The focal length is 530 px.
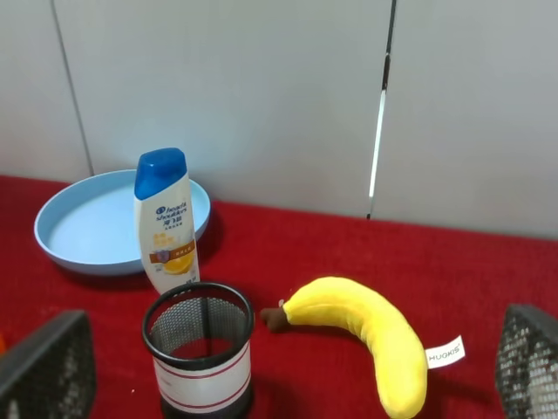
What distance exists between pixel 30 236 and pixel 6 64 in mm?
228

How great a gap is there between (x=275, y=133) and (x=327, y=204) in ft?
0.397

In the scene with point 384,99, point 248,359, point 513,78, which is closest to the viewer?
point 248,359

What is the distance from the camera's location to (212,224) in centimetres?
68.6

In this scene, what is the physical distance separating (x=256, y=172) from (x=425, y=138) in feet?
0.723

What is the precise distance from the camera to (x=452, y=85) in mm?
589

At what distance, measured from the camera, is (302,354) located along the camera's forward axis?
50.9 cm

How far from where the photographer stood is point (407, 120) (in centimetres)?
62.3

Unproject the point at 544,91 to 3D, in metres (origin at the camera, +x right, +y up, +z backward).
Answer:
(0.282, 0.128, -0.573)

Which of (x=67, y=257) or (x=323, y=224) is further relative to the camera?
(x=323, y=224)

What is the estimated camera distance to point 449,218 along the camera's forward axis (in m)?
0.683

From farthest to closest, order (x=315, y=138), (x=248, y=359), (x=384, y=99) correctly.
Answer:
1. (x=315, y=138)
2. (x=384, y=99)
3. (x=248, y=359)

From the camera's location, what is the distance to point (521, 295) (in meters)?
0.580

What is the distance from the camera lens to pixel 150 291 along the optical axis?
1.910 ft

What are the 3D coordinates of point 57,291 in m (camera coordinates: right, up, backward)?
(-0.243, -0.088, -0.584)

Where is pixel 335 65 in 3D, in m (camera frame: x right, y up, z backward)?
(0.062, 0.164, -0.604)

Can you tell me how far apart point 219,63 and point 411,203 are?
29.7cm

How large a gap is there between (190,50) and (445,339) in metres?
0.427

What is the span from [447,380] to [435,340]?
4.7 centimetres

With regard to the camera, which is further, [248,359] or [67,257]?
[67,257]

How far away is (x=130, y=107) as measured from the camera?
0.692m

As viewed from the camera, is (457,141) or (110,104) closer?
(457,141)

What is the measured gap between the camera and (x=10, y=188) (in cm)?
75.8
